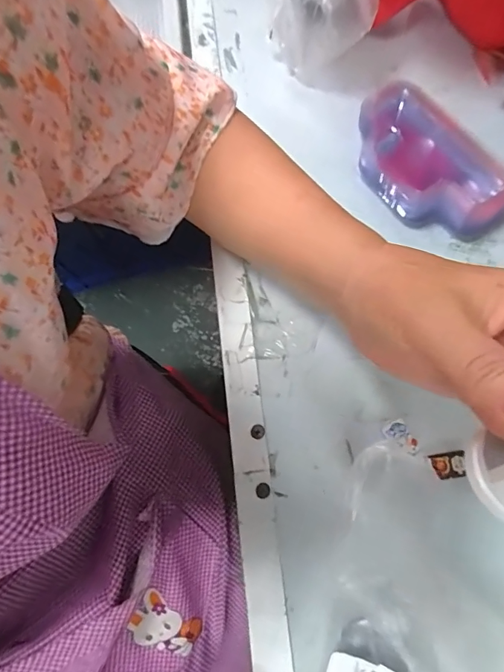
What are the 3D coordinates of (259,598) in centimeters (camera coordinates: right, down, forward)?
(0.6, 16.5, 25.0)

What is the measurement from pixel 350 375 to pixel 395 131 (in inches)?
7.77

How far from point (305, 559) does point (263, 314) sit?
0.171m

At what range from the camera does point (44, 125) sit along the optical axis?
182 millimetres

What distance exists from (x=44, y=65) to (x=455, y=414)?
0.284m

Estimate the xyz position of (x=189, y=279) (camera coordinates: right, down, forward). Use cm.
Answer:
(-15.1, -13.7, 103.8)

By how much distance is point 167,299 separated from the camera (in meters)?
1.038

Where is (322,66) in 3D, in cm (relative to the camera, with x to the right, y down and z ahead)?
(6.3, -23.4, 36.5)

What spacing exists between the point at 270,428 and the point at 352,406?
6.0 cm

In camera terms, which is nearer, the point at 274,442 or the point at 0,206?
the point at 0,206

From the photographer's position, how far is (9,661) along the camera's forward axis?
10.53 inches

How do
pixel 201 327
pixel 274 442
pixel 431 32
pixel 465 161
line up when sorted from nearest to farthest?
pixel 274 442 → pixel 465 161 → pixel 431 32 → pixel 201 327

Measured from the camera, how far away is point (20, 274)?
0.179 meters

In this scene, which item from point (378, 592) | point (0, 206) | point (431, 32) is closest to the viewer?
point (0, 206)

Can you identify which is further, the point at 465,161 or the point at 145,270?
the point at 145,270

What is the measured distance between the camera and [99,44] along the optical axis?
0.206m

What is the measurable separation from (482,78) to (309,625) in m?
0.457

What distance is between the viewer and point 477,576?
222mm

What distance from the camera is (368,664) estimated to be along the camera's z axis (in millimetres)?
216

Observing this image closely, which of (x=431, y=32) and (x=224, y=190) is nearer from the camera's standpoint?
(x=224, y=190)

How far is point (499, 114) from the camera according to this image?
1.155ft

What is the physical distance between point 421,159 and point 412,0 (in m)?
0.186

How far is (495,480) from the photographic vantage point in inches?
5.30
